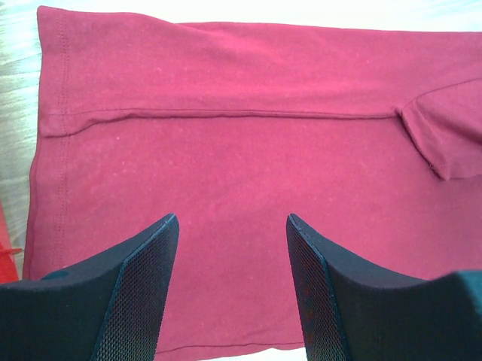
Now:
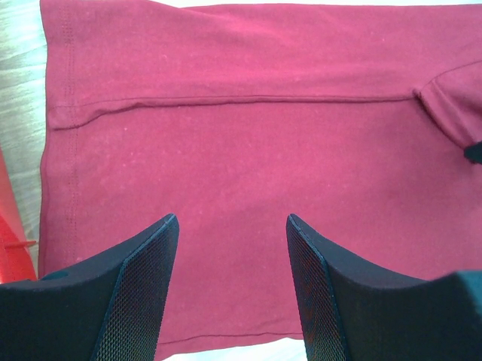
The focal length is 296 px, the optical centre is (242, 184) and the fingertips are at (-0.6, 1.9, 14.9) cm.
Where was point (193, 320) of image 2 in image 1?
[179, 330]
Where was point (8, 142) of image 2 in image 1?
out of view
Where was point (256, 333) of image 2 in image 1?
[242, 343]
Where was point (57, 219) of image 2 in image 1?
[45, 226]
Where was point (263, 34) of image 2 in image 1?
[255, 51]
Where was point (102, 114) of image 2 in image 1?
[94, 123]
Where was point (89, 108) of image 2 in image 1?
[82, 117]
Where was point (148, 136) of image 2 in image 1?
[140, 146]
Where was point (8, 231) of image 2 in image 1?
out of view
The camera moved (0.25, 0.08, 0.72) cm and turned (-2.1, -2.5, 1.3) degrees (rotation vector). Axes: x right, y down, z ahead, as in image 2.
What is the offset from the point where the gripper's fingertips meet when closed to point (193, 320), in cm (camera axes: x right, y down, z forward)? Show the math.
In image 1: (179, 330)
Lens distortion: small
Without the rotation = (179, 330) rotated by (2.1, 2.5, -1.3) degrees = (196, 317)
Parallax in x = 196 - 193 = 3 px, too small to triangulate
Estimated depth ~ 27.5 cm
Right of the camera ~ -4.7 cm
Down from the camera ~ 12.8 cm
Offset = (right, down, depth) - fingertips = (-4.7, 12.8, 27.5) - (-0.6, 1.9, 14.9) = (-4.1, 10.9, 12.6) cm
Would closing now pinch that exact spot? no
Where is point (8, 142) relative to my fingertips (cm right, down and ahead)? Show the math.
In image 1: out of view, so can't triangulate
Estimated depth ~ 27.5 cm
Right of the camera ~ -22.1 cm
Down from the camera ~ -3.9 cm
Offset = (right, down, depth) - fingertips = (-22.1, -3.9, 27.5) - (-0.6, 1.9, 14.9) = (-21.5, -5.8, 12.6) cm
Would closing now pinch that exact spot? no
